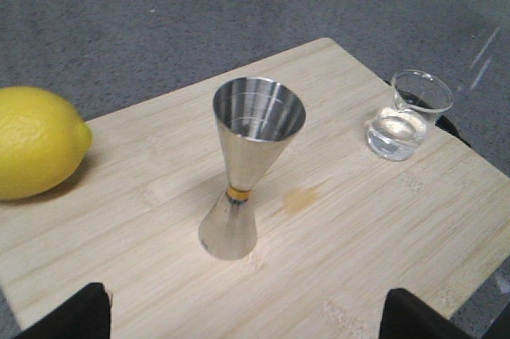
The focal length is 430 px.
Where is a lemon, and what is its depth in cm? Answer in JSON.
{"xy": [22, 142], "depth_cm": 25.3}
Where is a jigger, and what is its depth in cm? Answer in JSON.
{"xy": [244, 168], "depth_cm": 23.1}
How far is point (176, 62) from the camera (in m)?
0.440
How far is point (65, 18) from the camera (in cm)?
45.2
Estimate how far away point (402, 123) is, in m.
0.364
